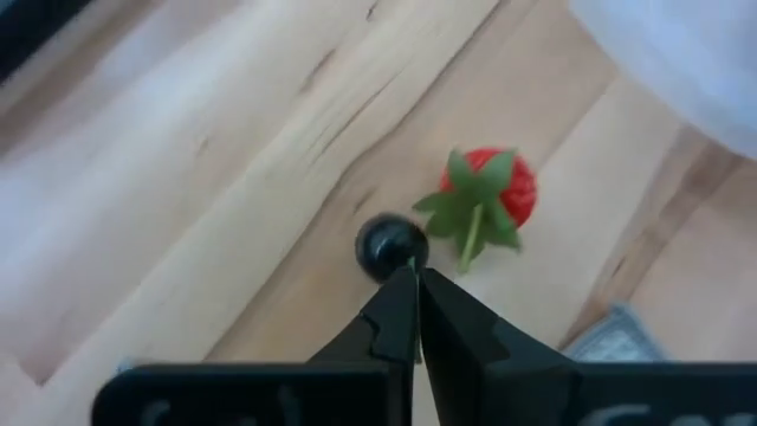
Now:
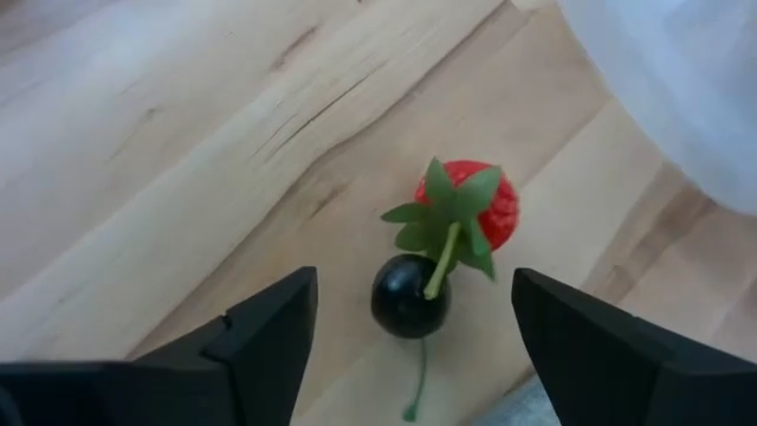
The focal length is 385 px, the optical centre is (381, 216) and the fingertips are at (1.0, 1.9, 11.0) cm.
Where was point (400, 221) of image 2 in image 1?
[429, 210]
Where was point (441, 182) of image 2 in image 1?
[462, 171]
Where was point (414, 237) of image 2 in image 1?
[443, 222]
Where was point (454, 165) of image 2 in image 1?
[472, 154]
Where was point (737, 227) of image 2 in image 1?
out of view
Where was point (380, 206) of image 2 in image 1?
[409, 199]
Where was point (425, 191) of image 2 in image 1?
[448, 180]
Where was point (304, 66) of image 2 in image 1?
[330, 84]
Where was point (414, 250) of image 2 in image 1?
[444, 235]
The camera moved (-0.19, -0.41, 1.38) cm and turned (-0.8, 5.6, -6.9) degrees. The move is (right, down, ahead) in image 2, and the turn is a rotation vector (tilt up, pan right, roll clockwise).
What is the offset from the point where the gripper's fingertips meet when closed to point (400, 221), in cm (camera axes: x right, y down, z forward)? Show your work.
In image 1: (429, 210)
Lens distortion: small
With the camera's turn undone = (429, 210) rotated by (0.8, -5.6, 6.9) degrees = (392, 208)
Disparity in y = 208 − 221 = -13 px
Pixels from centre = 208 − 216 = -8 px
Depth = (focal length × move down − pixels from centre × move ahead) / disparity = (385 × (-0.41) − (-8) × 1.38) / (-13) = (-157.85 − (-11.04)) / (-13) = -146.81 / (-13) = 11.3 cm
Right of the camera = (x − centre x) × depth / focal length = (400 − 381) × 11.3 / 385 = 0.6 cm
Down from the camera = (y − centre y) × depth / focal length = (221 − 216) × 11.3 / 385 = 0.1 cm
Offset = (right, down, depth) − fingertips = (0.6, 0.1, 11.3) − (1.0, 1.9, 11.0) = (-0.4, -1.8, 0.3) cm
Would closing now pinch that exact spot? maybe
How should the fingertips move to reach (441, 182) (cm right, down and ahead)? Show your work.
In image 1: (462, 171)
Lens distortion: small
With the camera's turn undone = (462, 171) rotated by (0.8, -5.6, 6.9) degrees = (429, 174)
Disparity in x = 429 − 441 = -12 px
Pixels from centre = 429 − 381 = 48 px
Depth = (focal length × move right − pixels from centre × move ahead) / disparity = (385 × (-0.19) − 48 × 1.38) / (-12) = (-73.15 − 66.24) / (-12) = -139.39 / (-12) = 11.6 cm
Right of the camera = (x − centre x) × depth / focal length = (441 − 381) × 11.6 / 385 = 1.8 cm
Down from the camera = (y − centre y) × depth / focal length = (182 − 216) × 11.6 / 385 = -1.0 cm
Offset = (right, down, depth) − fingertips = (1.8, -1.0, 11.6) − (1.0, 1.9, 11.0) = (0.8, -2.9, 0.6) cm
Would closing now pinch that exact spot? no
